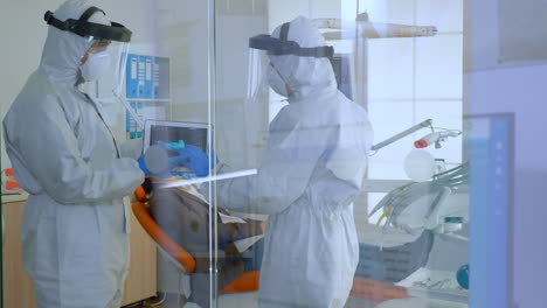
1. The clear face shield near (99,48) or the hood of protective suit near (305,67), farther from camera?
I think the clear face shield.
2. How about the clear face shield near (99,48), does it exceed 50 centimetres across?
no
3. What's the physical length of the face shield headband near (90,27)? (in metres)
About 0.308 metres.
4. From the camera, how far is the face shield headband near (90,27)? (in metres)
Roughly 3.198 metres from the viewpoint.
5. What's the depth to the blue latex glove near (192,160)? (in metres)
2.981 metres, roughly.
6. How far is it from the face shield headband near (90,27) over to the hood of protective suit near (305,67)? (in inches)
Around 36.6 inches, point to point.
